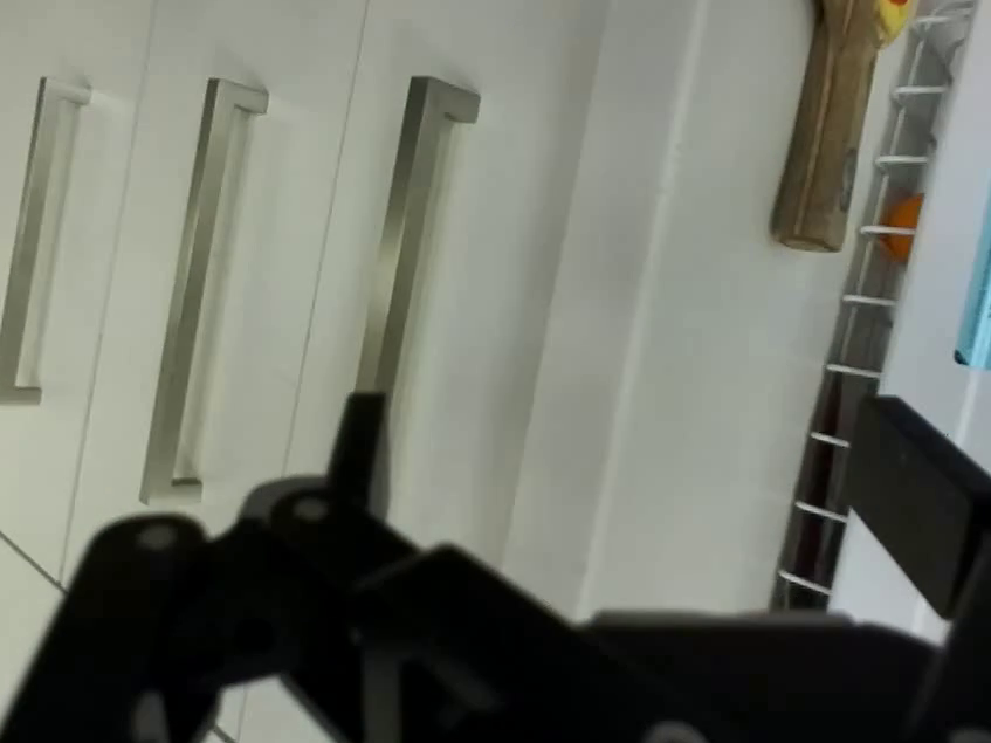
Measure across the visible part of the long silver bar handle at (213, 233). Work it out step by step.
Physical size ≈ 24.0 cm
Opposite edges: (168, 497), (239, 84)
Size in the image = √((239 - 168)² + (497 - 84)²) = 419 px
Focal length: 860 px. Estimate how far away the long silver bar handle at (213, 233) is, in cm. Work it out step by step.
Distance = focal length · physical size / size in the image = 860 · 24.0 / 419 = 49.3 cm
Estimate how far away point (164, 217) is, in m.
0.565
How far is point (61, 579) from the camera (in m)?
0.633
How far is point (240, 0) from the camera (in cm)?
53.0
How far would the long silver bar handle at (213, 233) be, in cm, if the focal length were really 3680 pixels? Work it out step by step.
Distance = focal length · physical size / size in the image = 3680 · 24.0 / 419 = 210.8 cm
